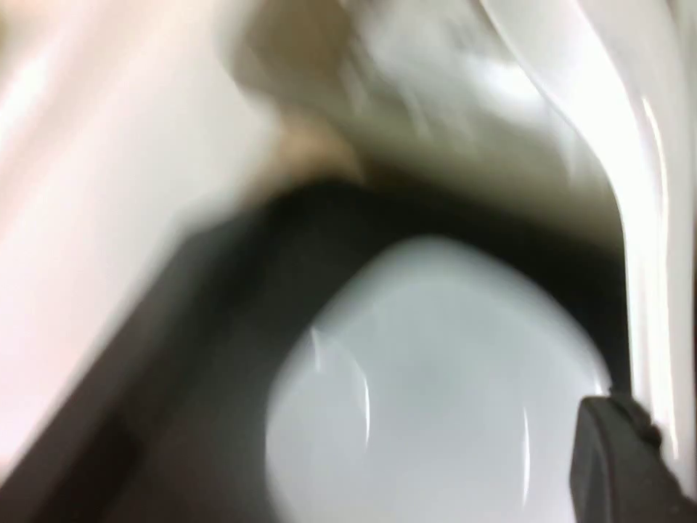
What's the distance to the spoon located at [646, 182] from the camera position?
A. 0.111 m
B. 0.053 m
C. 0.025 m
A
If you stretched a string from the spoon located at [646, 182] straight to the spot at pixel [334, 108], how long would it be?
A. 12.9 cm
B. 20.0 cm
B
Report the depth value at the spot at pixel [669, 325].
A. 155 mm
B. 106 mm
B
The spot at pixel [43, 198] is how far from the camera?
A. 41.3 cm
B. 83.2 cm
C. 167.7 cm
A
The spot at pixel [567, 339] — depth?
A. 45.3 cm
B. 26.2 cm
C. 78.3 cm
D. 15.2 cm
B
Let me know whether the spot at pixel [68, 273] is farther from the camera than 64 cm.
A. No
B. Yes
A
